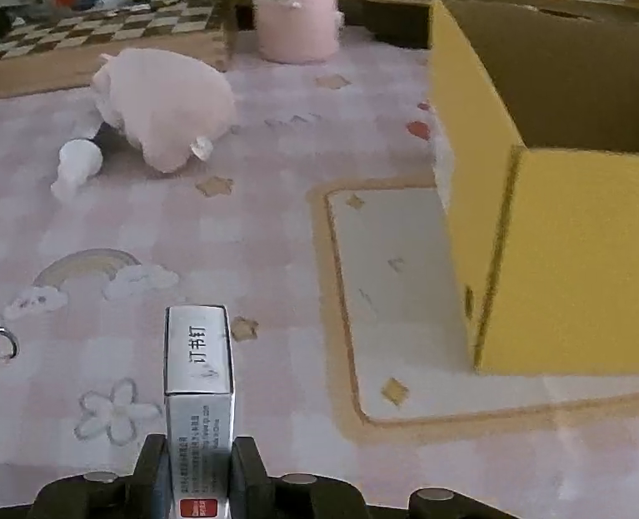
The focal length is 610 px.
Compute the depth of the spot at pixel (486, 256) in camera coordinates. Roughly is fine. 27 centimetres.
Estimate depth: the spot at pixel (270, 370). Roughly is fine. 29 centimetres.
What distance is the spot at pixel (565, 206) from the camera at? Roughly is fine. 23 centimetres.
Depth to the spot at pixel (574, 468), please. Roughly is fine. 25 centimetres.
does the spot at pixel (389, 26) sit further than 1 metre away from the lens No.
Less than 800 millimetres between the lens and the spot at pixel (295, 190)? Yes.
